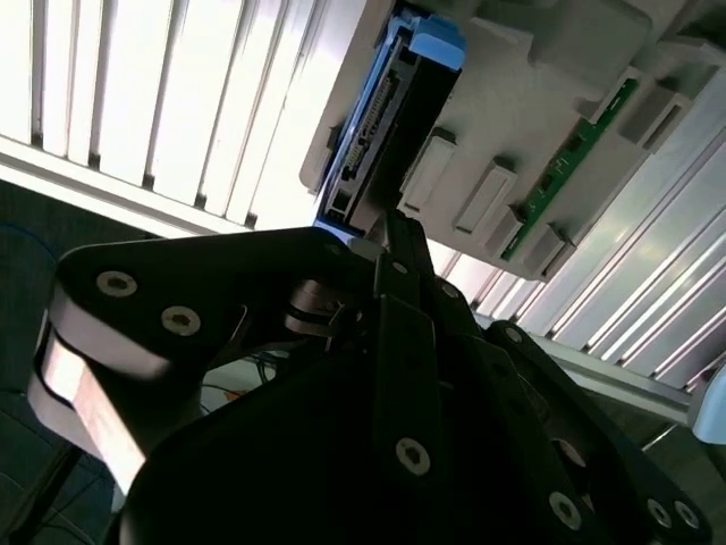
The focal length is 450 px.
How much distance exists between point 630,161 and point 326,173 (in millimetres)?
209

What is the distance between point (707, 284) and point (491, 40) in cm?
27.3

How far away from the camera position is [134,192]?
0.338m

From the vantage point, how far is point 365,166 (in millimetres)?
161

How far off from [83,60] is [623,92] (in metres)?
0.336

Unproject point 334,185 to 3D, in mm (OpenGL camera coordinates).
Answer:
(-11, 32, -170)

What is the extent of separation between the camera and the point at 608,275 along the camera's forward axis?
36.3cm

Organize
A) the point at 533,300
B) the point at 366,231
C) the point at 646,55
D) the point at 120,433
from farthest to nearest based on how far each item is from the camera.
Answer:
the point at 533,300 → the point at 646,55 → the point at 366,231 → the point at 120,433

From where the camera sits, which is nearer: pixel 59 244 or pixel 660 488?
pixel 660 488

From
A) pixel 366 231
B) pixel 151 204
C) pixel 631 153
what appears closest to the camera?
pixel 366 231

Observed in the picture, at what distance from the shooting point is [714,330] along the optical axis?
391 mm

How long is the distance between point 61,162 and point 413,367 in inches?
13.70

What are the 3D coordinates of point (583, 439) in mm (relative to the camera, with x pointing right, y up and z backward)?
(49, -37, -98)

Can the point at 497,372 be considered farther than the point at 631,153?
No

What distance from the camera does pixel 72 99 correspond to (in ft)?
0.993

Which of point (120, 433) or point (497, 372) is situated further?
point (497, 372)

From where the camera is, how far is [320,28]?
0.274 metres

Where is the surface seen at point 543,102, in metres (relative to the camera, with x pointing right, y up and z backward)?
(0.117, 0.107, -0.286)

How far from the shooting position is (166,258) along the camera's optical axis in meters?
0.087

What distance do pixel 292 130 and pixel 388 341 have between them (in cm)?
25.4

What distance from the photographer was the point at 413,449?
0.219ft

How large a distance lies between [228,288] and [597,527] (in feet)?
0.241

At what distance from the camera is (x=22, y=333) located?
1514mm
